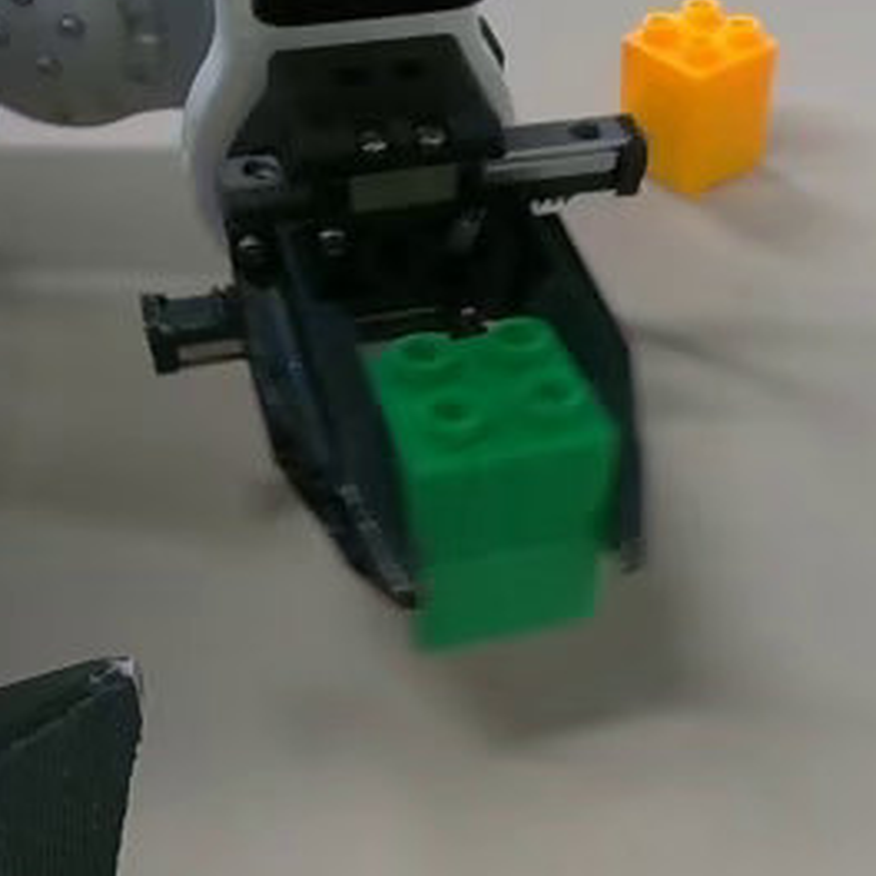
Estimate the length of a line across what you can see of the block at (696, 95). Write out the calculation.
Physical span ~ 4.1 cm
Opposite edges: (625, 91), (771, 100)
Apparent span = sqrt((771 - 625)**2 + (100 - 91)**2) = 146 px
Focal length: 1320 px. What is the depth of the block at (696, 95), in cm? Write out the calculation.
Distance from the camera = focal length * physical span / apparent span = 1320 * 4.1 / 146 = 37.1 cm
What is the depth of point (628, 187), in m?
0.26
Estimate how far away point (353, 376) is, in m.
0.22
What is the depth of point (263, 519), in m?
0.28
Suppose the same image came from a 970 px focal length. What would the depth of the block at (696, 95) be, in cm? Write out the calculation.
Distance from the camera = focal length * physical span / apparent span = 970 * 4.1 / 146 = 27.2 cm
